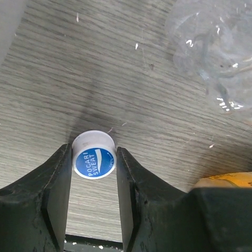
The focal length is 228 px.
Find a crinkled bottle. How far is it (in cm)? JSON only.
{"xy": [242, 57], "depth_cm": 7.8}
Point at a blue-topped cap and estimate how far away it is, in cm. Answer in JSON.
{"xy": [94, 163], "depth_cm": 14.3}
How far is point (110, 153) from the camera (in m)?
0.141
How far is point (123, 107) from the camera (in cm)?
14.3
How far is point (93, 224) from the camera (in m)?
0.203
